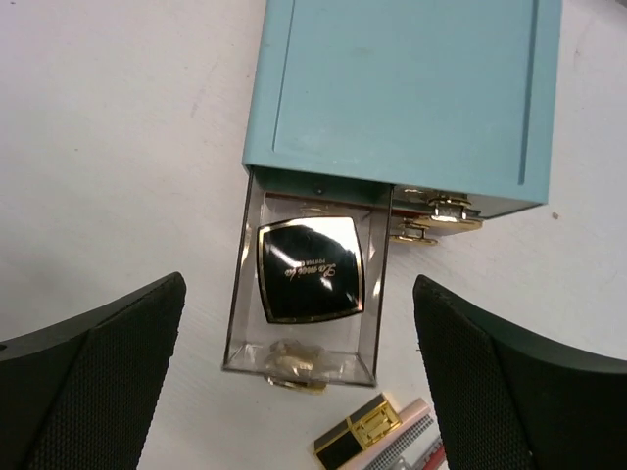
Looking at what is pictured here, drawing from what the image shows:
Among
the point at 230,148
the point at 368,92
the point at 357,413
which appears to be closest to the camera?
the point at 368,92

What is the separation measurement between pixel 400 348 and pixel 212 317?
16.7 cm

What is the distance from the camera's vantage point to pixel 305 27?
20.7cm

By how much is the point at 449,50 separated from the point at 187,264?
259 millimetres

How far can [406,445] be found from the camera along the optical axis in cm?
32.7

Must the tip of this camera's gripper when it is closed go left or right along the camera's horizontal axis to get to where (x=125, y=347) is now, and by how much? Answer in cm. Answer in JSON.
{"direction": "left", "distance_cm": 4.5}

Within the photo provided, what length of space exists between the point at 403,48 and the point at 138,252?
0.879 ft

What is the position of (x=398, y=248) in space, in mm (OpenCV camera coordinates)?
(76, 7, 345)

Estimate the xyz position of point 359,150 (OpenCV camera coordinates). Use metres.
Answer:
(0.024, -0.048, 0.202)

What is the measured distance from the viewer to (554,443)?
65 mm

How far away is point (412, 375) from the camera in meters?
0.335

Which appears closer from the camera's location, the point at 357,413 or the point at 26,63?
the point at 357,413

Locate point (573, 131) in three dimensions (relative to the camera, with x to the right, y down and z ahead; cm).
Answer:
(24.4, -10.3, 35.6)

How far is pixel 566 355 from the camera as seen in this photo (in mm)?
74

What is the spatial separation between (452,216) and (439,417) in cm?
13.4

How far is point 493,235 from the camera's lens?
13.66 inches

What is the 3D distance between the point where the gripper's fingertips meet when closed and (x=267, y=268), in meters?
0.094

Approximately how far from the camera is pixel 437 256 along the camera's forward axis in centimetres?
34.4

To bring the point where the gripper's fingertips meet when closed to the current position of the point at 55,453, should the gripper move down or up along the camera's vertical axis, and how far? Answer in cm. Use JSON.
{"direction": "down", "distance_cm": 2.7}

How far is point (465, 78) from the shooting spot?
0.680 feet

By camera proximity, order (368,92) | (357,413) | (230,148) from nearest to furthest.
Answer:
(368,92)
(357,413)
(230,148)

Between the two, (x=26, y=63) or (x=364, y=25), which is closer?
(x=364, y=25)

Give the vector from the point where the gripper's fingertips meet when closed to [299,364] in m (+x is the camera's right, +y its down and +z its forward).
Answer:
(-0.002, 0.051, 0.061)

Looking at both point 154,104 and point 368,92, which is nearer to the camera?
point 368,92

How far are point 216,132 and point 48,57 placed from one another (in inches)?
6.78

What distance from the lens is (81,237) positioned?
1.109ft

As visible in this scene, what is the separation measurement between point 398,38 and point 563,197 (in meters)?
0.244
